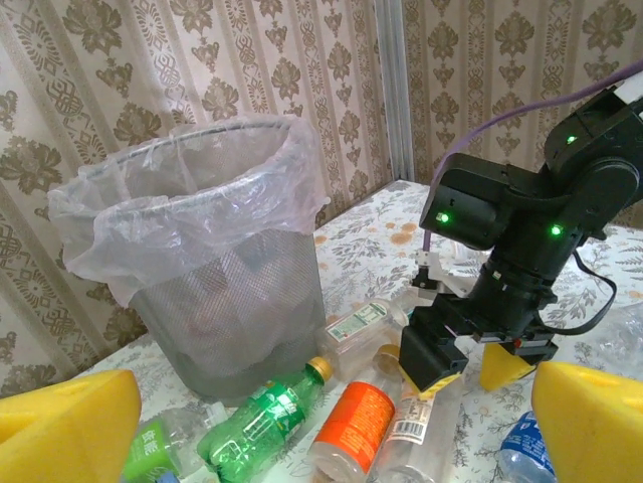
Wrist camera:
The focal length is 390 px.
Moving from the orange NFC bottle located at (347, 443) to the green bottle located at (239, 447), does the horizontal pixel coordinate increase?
No
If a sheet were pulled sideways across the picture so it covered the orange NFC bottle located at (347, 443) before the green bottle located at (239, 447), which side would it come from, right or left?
Right
